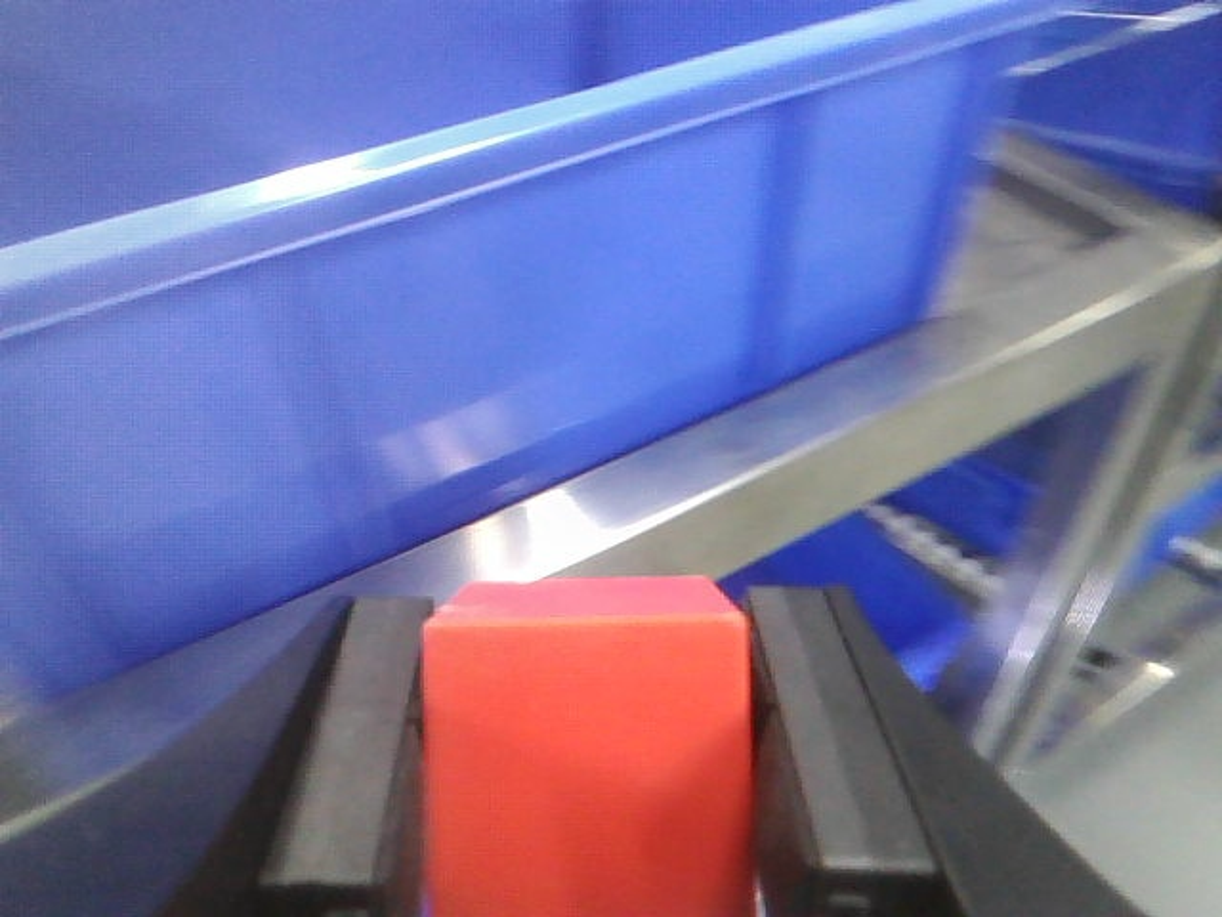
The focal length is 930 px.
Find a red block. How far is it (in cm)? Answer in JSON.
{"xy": [587, 702], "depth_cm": 9.9}
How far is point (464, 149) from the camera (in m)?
0.265
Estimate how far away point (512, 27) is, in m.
0.598
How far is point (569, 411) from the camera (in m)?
0.359
